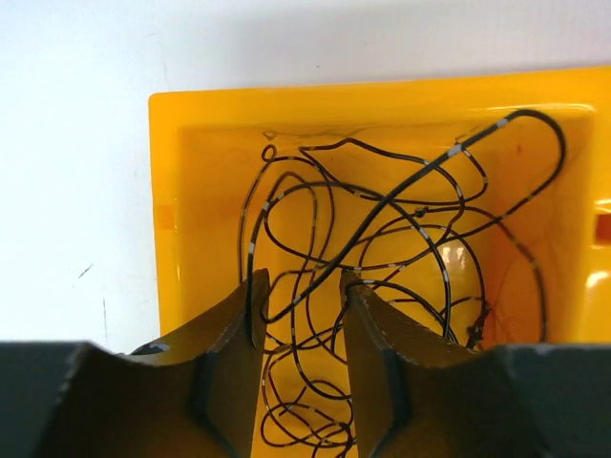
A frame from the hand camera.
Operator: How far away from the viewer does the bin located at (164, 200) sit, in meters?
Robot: Somewhere near 0.111 m.
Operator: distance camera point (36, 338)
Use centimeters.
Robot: I'd estimate 23.2 cm.
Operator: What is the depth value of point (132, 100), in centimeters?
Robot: About 19.2 cm from the camera.
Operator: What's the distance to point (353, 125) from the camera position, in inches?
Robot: I'd estimate 3.8 in.
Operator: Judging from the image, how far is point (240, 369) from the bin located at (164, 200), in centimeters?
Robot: roughly 5.4 cm
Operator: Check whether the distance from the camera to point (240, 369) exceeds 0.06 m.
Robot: yes
